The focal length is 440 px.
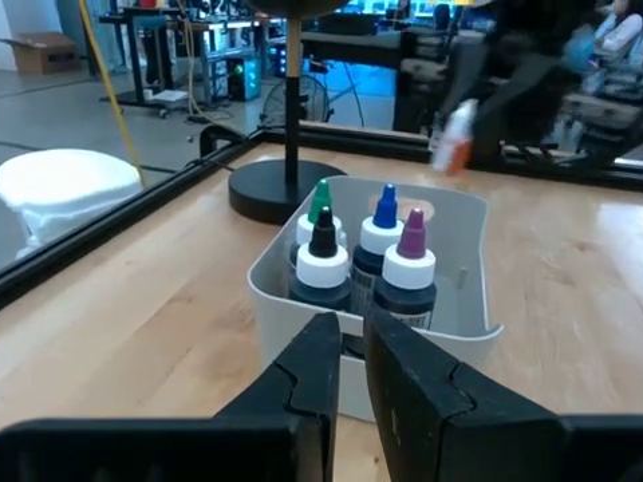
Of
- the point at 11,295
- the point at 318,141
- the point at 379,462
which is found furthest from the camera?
the point at 318,141

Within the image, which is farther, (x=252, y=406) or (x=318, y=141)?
(x=318, y=141)

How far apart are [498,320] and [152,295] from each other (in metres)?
0.285

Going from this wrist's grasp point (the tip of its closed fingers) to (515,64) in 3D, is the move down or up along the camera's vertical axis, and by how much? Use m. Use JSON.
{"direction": "up", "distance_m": 0.147}

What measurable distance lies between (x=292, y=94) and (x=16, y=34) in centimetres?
625.2

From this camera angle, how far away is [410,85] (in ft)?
1.211

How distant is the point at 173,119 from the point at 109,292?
4.058 metres

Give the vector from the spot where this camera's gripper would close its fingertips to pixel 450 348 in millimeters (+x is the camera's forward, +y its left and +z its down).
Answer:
(101, -56, 32)

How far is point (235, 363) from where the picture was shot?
0.295 meters

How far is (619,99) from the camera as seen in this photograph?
0.966 feet

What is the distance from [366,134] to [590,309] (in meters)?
0.491

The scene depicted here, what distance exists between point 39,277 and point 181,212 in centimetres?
17.1

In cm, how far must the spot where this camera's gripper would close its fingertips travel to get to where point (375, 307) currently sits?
13.5

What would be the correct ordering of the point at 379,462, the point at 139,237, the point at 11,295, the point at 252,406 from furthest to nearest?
the point at 139,237 → the point at 11,295 → the point at 379,462 → the point at 252,406

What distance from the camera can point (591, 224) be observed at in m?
0.521

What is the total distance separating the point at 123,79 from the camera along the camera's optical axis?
190.57 inches

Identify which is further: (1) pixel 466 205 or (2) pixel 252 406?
(1) pixel 466 205

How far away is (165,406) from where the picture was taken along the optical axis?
26.0cm

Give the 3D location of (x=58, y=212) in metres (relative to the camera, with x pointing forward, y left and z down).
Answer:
(1.058, 0.659, -0.072)

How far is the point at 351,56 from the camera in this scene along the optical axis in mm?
1174

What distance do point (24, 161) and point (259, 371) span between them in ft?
4.371

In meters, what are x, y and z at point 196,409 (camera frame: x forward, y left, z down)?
(0.259, 0.076, 0.102)

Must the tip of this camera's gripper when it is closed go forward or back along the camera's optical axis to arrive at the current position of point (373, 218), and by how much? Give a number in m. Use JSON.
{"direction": "forward", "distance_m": 0.154}

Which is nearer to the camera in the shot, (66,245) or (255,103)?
(66,245)

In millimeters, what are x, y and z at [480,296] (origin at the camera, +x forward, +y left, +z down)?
(283, -102, 36)

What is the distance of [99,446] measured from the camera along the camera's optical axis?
34 mm

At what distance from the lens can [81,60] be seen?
541.4cm
